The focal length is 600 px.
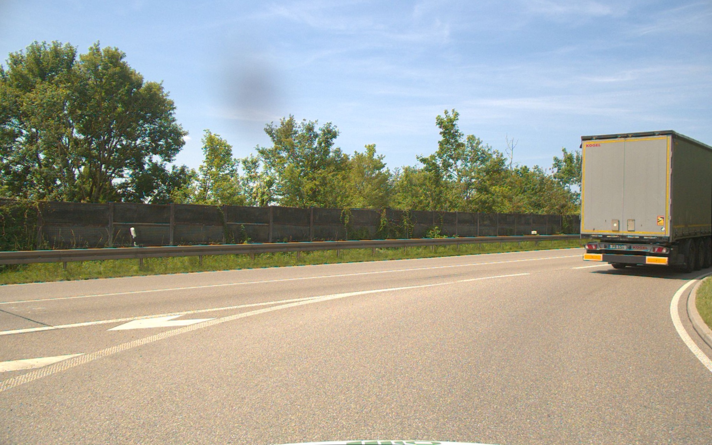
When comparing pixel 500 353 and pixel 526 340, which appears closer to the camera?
pixel 500 353

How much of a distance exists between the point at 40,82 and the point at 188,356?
2283 centimetres

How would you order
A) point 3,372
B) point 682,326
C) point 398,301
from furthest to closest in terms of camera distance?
point 398,301, point 682,326, point 3,372

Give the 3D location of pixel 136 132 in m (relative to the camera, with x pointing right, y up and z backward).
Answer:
(-11.44, 4.16, -30.36)

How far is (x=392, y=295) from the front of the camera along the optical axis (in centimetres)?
1215

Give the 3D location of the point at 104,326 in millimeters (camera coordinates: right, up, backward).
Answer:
(-3692, -1473, -8604)

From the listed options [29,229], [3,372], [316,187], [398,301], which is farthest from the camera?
[316,187]

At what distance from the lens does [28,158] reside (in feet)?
91.7

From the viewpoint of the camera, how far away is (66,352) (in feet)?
22.5

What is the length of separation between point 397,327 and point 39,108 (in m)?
21.0

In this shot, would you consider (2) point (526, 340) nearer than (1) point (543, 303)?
Yes

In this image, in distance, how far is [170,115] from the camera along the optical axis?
3076cm

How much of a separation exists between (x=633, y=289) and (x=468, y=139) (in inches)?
983

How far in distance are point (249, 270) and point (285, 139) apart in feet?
38.0

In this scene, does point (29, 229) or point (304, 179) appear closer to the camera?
point (29, 229)

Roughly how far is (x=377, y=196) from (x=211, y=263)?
58.9 metres

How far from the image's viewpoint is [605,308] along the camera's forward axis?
35.5 feet

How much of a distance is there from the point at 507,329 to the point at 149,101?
80.2 feet

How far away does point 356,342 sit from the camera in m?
7.57

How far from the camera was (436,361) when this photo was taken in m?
6.55

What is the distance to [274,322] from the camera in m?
9.10

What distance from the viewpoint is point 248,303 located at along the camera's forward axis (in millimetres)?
11105

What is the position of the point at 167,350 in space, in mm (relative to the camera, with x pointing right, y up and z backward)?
(-2292, -1471, -7044)
